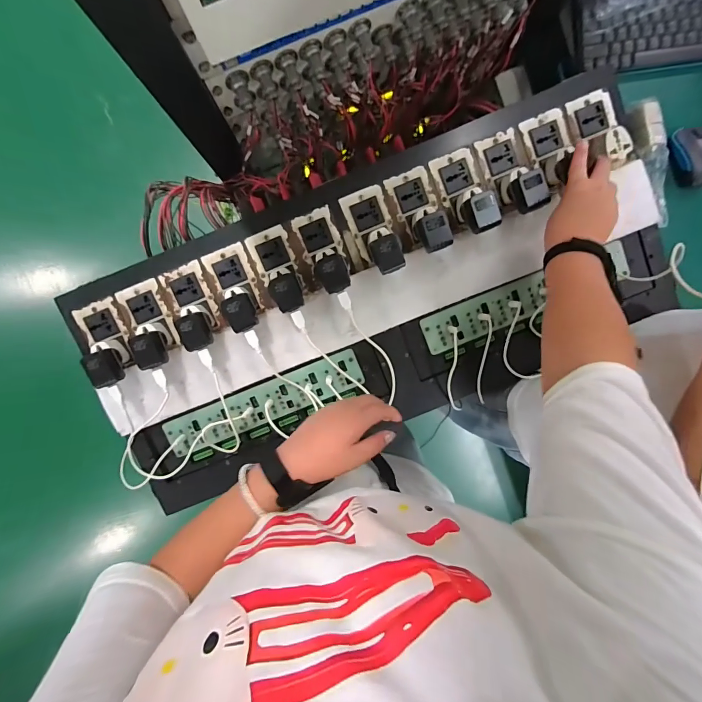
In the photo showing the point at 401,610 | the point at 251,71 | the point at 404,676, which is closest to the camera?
the point at 404,676

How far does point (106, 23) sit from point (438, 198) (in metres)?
0.41

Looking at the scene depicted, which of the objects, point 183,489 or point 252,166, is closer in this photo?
point 183,489

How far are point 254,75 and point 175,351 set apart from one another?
0.39 meters

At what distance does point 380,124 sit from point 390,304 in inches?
12.24

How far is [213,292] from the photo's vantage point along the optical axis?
554 millimetres

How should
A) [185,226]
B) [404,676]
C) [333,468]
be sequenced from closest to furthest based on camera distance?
[404,676]
[333,468]
[185,226]

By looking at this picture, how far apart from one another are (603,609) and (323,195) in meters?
0.54

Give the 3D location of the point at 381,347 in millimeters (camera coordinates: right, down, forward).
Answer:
(46, -5, 557)

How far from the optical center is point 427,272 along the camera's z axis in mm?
553

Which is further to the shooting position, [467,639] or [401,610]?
[401,610]

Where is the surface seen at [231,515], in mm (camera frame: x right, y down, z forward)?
(-132, 182, 408)

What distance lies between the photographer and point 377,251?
1.627 ft

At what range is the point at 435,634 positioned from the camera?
0.21m

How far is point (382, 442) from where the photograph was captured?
421 millimetres

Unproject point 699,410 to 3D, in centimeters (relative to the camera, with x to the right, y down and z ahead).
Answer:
(30.6, 5.2, 32.3)

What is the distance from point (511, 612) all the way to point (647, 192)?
0.60 meters

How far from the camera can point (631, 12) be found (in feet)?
1.81

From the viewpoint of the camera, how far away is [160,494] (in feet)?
1.97

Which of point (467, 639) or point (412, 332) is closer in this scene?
point (467, 639)

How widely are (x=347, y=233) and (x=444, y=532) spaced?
1.362ft

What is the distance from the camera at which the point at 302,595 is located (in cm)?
24.7

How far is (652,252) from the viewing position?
1.812 ft
